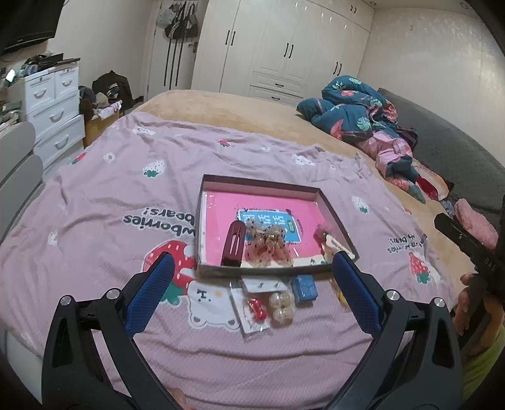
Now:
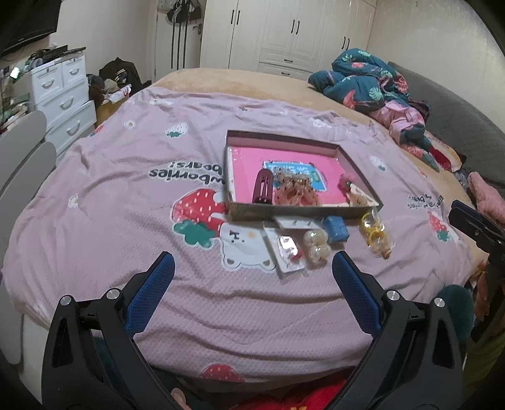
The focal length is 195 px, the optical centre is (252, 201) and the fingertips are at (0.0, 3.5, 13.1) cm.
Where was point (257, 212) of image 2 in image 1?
[224, 272]
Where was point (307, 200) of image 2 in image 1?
[278, 256]
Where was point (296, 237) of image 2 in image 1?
[262, 299]
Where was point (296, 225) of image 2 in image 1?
[262, 288]
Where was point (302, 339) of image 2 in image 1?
[263, 391]
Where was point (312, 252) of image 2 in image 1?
[277, 314]
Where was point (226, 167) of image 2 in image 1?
[199, 216]
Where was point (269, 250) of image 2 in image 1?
[235, 311]
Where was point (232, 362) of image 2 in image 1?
[197, 405]
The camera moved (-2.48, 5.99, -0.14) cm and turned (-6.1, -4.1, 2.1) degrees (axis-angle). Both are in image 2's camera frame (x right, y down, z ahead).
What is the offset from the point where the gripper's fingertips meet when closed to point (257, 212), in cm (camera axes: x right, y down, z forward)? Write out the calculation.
Match in image 1: (224, 272)
Lens distortion: too large to triangulate
Depth ≈ 28.1 cm
Right of the camera = (x − centre x) × depth / focal length = (257 − 252) × 28.1 / 195 = 0.7 cm
Down from the camera = (y − centre y) × depth / focal length = (212 − 201) × 28.1 / 195 = 1.6 cm
Offset = (right, down, depth) − fingertips = (0.7, 1.6, 28.1) − (0.0, 3.5, 13.1) = (0.7, -1.9, 15.0) cm
Between the fingers? no
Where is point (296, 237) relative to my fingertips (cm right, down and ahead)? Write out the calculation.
Match in image 1: (262, 299)
Lens distortion: too large to triangulate
Depth ≈ 26.4 cm
Right of the camera ≈ 6.3 cm
Down from the camera ≈ 5.2 cm
Offset = (right, down, depth) − fingertips = (6.3, 5.2, 26.4) − (0.0, 3.5, 13.1) = (6.3, 1.7, 13.3) cm
Between the fingers? no
